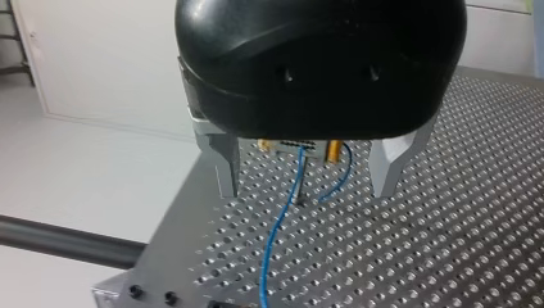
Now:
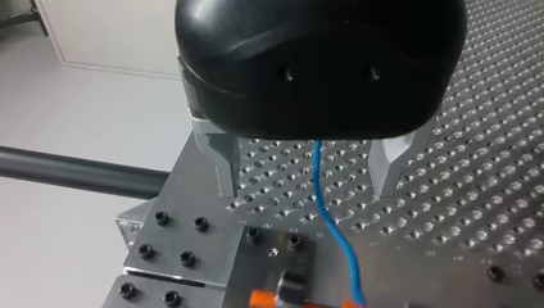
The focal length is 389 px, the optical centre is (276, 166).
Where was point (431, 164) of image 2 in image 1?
[378, 246]
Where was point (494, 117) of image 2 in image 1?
[435, 204]
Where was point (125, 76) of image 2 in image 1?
[107, 130]
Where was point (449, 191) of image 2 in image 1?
[392, 272]
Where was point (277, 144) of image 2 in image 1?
[245, 222]
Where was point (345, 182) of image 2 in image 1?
[302, 261]
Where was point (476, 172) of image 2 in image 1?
[416, 255]
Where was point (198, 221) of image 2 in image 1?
[167, 295]
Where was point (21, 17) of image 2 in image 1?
[10, 68]
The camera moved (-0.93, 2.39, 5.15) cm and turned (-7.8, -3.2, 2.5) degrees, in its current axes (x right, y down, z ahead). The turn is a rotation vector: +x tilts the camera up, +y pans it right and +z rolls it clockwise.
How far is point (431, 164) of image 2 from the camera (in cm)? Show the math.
In image 1: (378, 246)
Lens distortion: small
Without the rotation = (378, 246) rotated by (7.8, 3.2, -2.5) degrees = (402, 188)
Parallax in x = 402 - 431 = -29 px
Pixels from centre = 402 - 276 = 126 px
Depth = (focal length * move right - pixels from centre * move ahead) / parallax = (389 * (-0.93) - 126 * 5.15) / (-29) = (-361.77 - 648.9) / (-29) = -1010.67 / (-29) = 34.9 cm
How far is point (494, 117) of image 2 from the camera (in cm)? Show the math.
In image 1: (435, 204)
Lens distortion: small
Without the rotation = (435, 204) rotated by (7.8, 3.2, -2.5) degrees = (461, 144)
Parallax in x = 461 - 494 = -33 px
Pixels from centre = 461 - 276 = 185 px
Depth = (focal length * move right - pixels from centre * move ahead) / parallax = (389 * (-0.93) - 185 * 5.15) / (-33) = (-361.77 - 952.75) / (-33) = -1314.52 / (-33) = 39.8 cm
